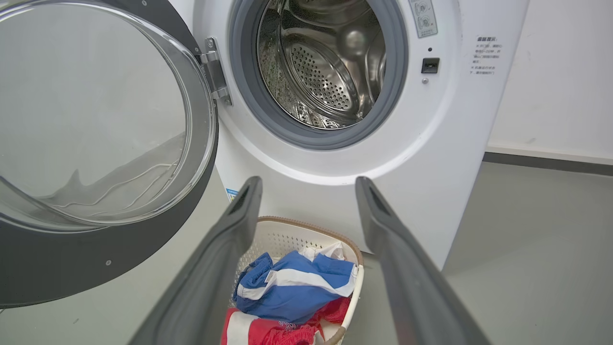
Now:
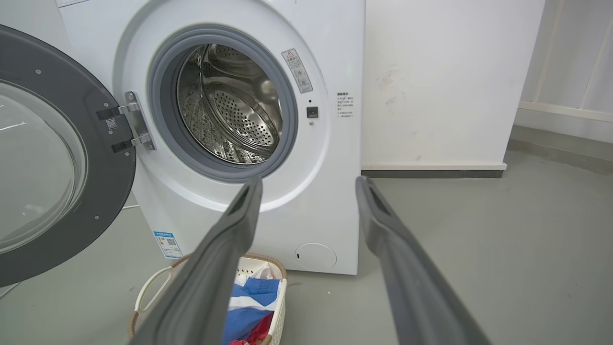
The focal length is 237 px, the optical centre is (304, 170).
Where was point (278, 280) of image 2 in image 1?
[351, 263]
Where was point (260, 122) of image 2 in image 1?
[339, 83]
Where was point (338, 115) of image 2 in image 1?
[471, 71]
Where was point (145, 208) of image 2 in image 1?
[219, 165]
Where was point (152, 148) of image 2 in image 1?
[229, 104]
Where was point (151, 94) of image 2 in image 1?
[231, 43]
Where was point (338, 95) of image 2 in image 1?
[479, 40]
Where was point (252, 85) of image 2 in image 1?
[336, 37]
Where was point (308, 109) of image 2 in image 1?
[425, 61]
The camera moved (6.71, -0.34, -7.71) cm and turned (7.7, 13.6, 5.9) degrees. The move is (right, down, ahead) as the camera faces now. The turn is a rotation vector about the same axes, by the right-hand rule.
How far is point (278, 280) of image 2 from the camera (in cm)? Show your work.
Same point in image 1: (351, 263)
Lens distortion: small
With the camera's turn undone = (351, 263) rotated by (-7.7, -13.6, -5.9) degrees = (307, 297)
Disparity in x = 307 - 278 = 29 px
Pixels from centre = 307 - 304 = 3 px
Depth = (focal length · move right - pixels from centre · move ahead) / disparity = (237 · 6.71 - 3 · (-7.71)) / 29 = (1590.27 - (-23.13)) / 29 = 1613.4 / 29 = 55.6 cm
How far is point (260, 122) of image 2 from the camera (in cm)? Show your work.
Same point in image 1: (339, 83)
Lens distortion: small
With the camera's turn undone = (339, 83) rotated by (-7.7, -13.6, -5.9) degrees = (275, 118)
Disparity in x = 275 - 260 = 15 px
Pixels from centre = 275 - 304 = -29 px
Depth = (focal length · move right - pixels from centre · move ahead) / disparity = (237 · 6.71 - (-29) · (-7.71)) / 15 = (1590.27 - 223.59) / 15 = 1366.68 / 15 = 91.1 cm
